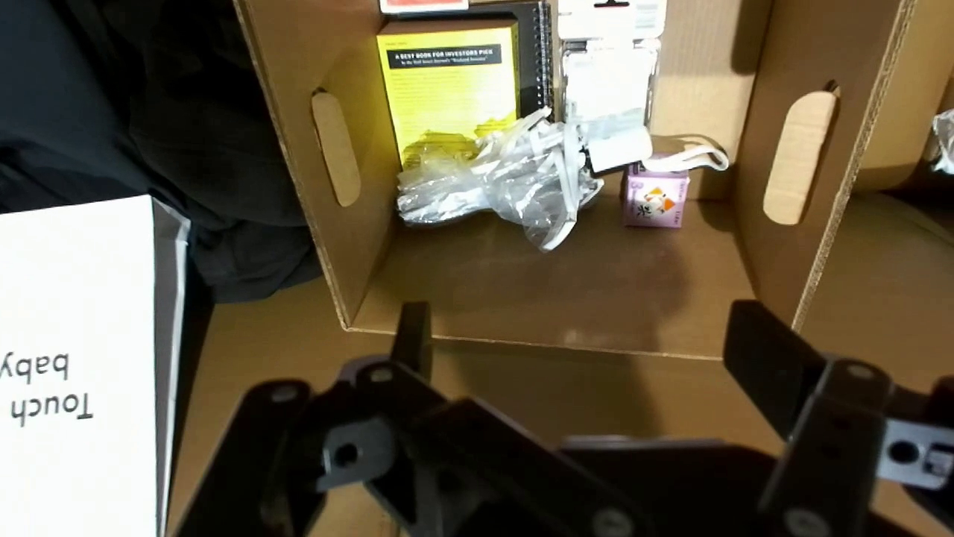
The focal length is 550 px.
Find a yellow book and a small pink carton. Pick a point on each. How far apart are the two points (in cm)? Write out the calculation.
Yellow book: at (449, 58), depth ~ 56.5 cm
Small pink carton: at (654, 203), depth ~ 59.9 cm
Offset across the image ~ 26.6 cm
Depth offset = 59.9 - 56.5 = 3.4 cm
Distance = sqrt(offset across the image**2 + depth offset**2) = sqrt(26.6**2 + 3.4**2) = 26.8 cm
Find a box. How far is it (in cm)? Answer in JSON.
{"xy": [630, 291], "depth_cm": 54.4}
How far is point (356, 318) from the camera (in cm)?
53.8
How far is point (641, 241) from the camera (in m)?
0.602
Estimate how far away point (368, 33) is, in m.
0.548
